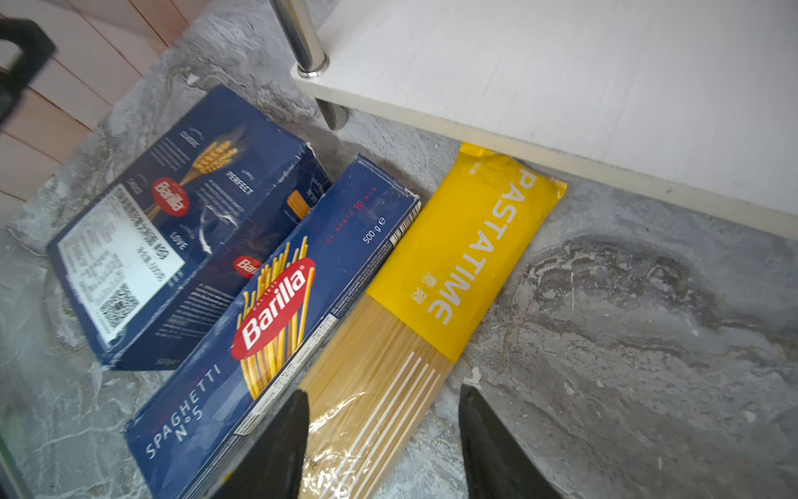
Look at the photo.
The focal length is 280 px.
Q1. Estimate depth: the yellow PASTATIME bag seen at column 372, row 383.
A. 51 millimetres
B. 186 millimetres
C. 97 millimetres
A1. B.

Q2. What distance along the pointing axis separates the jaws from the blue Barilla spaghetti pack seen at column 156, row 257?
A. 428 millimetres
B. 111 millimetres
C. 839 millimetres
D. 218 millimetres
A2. B.

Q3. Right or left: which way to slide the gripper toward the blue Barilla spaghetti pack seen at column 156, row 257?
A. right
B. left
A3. B.

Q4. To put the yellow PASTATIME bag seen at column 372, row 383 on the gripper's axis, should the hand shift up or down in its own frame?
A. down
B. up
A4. A.

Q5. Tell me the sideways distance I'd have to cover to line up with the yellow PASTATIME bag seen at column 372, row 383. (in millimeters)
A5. 8 millimetres left

